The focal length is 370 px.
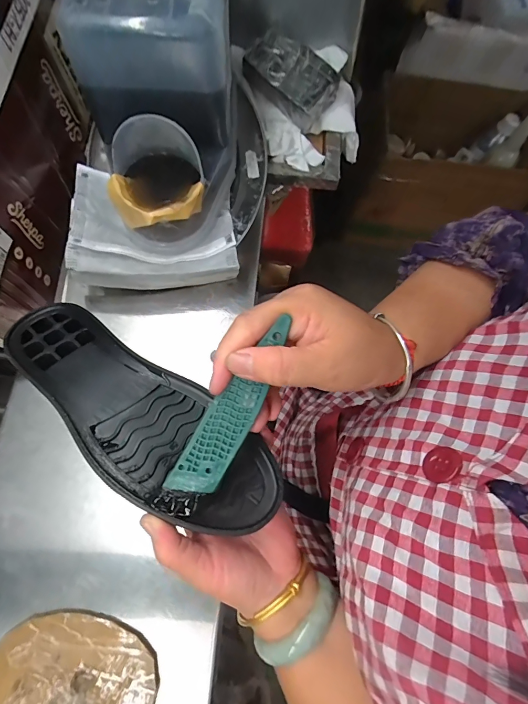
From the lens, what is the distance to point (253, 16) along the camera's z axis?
0.462m

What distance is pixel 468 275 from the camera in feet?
0.929

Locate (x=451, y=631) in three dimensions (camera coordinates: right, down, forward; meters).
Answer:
(0.096, 0.143, 0.189)

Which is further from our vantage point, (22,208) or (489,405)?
(22,208)

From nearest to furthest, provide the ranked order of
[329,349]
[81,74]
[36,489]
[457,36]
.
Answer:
[329,349] < [81,74] < [36,489] < [457,36]

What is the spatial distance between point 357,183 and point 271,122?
2.231ft

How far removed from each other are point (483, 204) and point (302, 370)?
1.131 meters

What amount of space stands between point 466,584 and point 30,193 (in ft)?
1.535

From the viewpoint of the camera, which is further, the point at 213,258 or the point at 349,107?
the point at 349,107

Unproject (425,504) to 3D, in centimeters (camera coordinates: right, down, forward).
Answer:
(9.7, 9.2, 22.2)

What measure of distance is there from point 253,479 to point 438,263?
0.726 ft

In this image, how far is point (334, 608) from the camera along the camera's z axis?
0.264 m

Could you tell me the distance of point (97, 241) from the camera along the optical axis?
38.1 cm

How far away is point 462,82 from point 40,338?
140.5cm

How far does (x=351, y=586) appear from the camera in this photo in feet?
0.775

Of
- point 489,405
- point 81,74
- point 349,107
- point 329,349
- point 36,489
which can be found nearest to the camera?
point 329,349

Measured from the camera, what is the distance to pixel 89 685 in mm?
303

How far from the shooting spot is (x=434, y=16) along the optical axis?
39.03 inches

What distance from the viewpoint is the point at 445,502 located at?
0.210 m

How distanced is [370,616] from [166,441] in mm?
161

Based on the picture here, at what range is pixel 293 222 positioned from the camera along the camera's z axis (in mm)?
722

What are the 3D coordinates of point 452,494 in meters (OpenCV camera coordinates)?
(0.108, 0.082, 0.212)

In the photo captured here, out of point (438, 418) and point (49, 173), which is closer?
point (438, 418)
